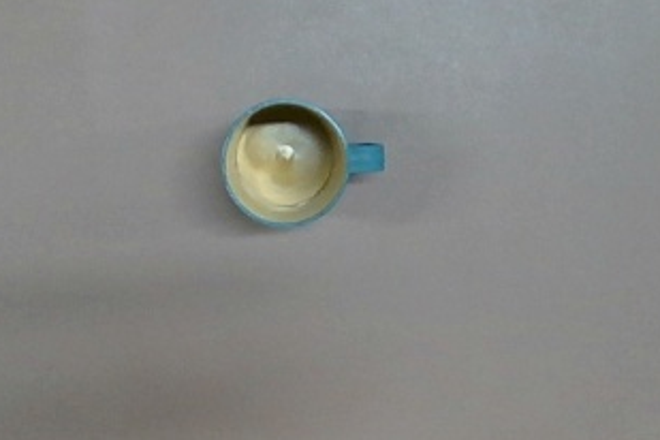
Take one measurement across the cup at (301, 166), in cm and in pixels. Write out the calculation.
Physical span ~ 9.1 cm
Edges: (254, 107), (332, 206)
Span in the image = sqrt((332 - 254)**2 + (206 - 107)**2) = 126 px
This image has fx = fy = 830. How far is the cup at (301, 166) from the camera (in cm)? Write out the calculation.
Depth = focal length * physical span / span in the image = 830 * 9.1 / 126 = 59.9 cm
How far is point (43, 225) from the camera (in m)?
0.628
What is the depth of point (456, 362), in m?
0.643
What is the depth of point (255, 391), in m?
0.651
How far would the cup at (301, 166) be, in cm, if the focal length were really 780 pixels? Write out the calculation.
Depth = focal length * physical span / span in the image = 780 * 9.1 / 126 = 56.3 cm
